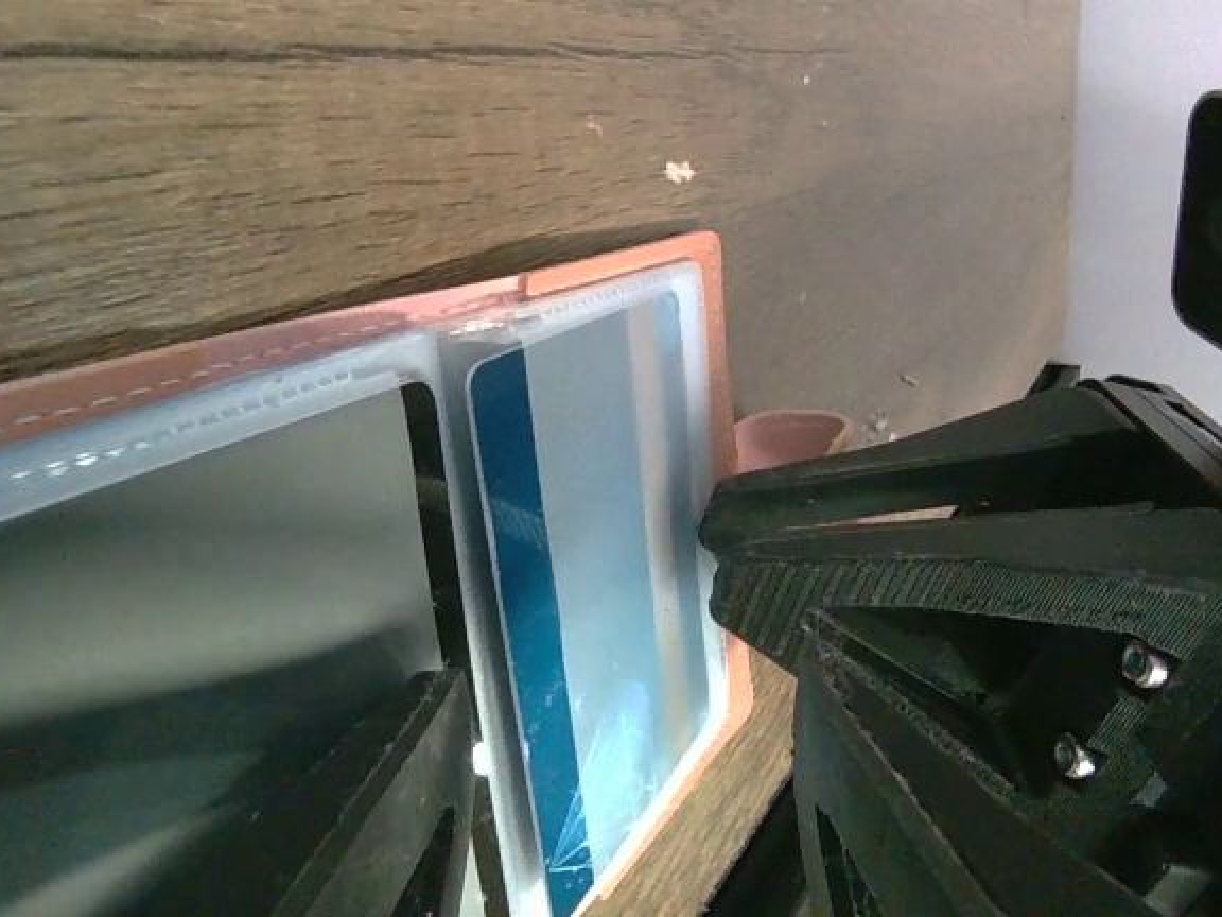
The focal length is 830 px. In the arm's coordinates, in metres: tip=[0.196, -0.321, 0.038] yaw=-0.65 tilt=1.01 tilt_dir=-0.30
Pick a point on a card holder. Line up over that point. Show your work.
Card holder: pixel (217, 540)
Spot straight below the gripper: (499, 674)
Gap right in the picture ≈ -0.034 m
Gap up in the picture ≈ 0.026 m
Picture right, in the arm's axes = (cos(yaw), sin(yaw)) = (cos(-0.65), sin(-0.65)) = (0.796, -0.605)
Picture up, in the arm's axes = (-sin(yaw), cos(yaw)) = (0.605, 0.796)
Move = gap right × picture right + gap up × picture up = -0.034 × (0.796, -0.605) + 0.026 × (0.605, 0.796) = (-0.011, 0.041) m
Goal = tip + move = (0.196, -0.321) + (-0.011, 0.041) = (0.185, -0.280) m
Distance to move = √((-0.011)² + 0.041²) = 0.042 m
Already lined up (within 0.02 m)? 0.042 ≥ 0.02, so no
